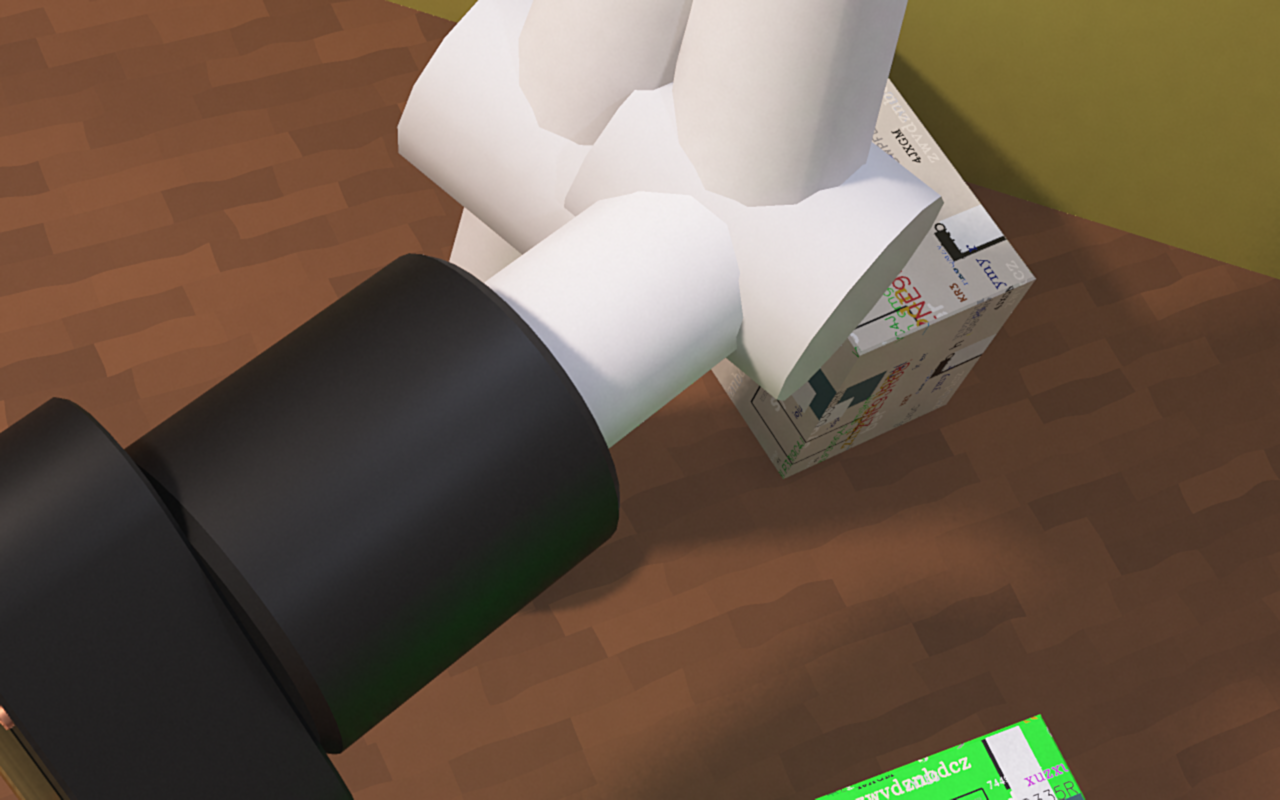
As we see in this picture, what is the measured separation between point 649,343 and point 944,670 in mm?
260

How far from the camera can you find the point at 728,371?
0.676 m

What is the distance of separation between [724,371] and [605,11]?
0.862ft

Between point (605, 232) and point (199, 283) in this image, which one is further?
point (199, 283)

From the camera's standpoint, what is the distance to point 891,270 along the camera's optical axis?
1.529ft

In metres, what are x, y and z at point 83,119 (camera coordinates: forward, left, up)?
(0.678, 0.181, 0.091)

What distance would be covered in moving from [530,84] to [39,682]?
16.7 cm

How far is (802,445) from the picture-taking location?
0.652 meters

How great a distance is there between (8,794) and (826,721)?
9.35 inches

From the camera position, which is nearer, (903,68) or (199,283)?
(199,283)

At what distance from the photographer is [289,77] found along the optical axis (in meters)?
0.706

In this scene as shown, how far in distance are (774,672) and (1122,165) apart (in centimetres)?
22.8

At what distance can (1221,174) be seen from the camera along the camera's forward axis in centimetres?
72.3

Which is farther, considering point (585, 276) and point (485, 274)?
point (485, 274)

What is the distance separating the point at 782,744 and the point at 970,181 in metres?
0.234

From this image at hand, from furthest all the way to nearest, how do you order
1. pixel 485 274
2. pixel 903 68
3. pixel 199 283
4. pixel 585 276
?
1. pixel 903 68
2. pixel 199 283
3. pixel 485 274
4. pixel 585 276

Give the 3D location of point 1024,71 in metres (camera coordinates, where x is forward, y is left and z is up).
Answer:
(0.700, -0.129, 0.110)

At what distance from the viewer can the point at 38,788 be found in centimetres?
38.8

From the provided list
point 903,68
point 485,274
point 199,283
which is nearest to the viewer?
point 485,274

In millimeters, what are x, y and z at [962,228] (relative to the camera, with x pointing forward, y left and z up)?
(637, -98, 52)

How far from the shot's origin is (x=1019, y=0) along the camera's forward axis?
2.208ft

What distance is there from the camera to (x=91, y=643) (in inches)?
14.66

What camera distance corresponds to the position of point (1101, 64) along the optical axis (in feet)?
2.263
